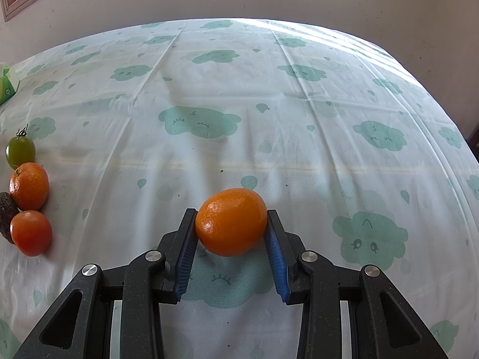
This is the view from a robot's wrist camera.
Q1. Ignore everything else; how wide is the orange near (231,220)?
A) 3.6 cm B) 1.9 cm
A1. A) 3.6 cm

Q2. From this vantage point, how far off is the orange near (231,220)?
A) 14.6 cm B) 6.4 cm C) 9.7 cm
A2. C) 9.7 cm

